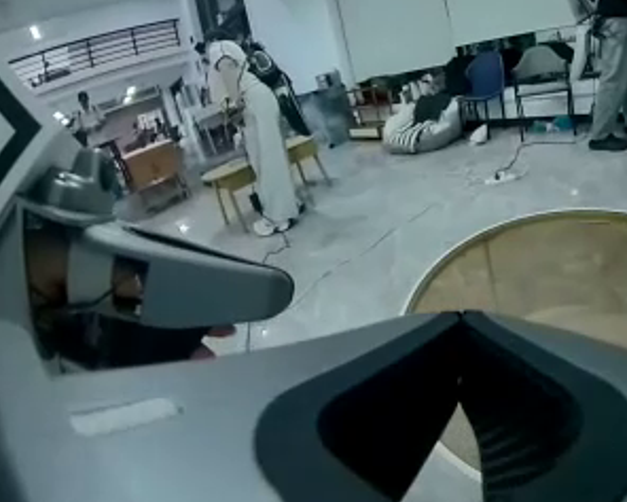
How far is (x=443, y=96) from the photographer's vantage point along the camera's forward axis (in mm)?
2824

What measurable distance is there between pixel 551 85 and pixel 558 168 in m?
1.100

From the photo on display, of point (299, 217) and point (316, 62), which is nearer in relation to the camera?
point (299, 217)

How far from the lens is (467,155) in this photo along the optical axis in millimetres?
2255

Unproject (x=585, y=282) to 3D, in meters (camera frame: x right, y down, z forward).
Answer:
(0.596, 0.116, 0.569)

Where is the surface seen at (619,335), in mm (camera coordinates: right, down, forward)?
(616, 241, 496)

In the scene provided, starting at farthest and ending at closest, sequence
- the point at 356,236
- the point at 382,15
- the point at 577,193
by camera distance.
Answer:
the point at 382,15 > the point at 356,236 > the point at 577,193

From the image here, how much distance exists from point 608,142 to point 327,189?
221.6cm

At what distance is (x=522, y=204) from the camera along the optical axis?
54.10 inches

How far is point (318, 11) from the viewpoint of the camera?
3747 mm

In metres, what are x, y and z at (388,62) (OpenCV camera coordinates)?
(0.788, -2.325, 3.495)

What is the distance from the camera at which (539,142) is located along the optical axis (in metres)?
1.911

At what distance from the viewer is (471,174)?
192.6 cm

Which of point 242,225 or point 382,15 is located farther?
point 382,15

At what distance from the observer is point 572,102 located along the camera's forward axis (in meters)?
1.791

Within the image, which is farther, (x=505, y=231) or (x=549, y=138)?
(x=549, y=138)

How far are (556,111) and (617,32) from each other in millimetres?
1095

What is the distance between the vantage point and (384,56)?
3.490 metres

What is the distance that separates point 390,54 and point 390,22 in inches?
15.75

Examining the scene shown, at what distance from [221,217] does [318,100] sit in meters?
2.047

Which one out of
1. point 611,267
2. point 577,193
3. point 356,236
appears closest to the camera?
point 611,267

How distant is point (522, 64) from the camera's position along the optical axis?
1.994 meters

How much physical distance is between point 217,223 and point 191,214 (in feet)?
2.200
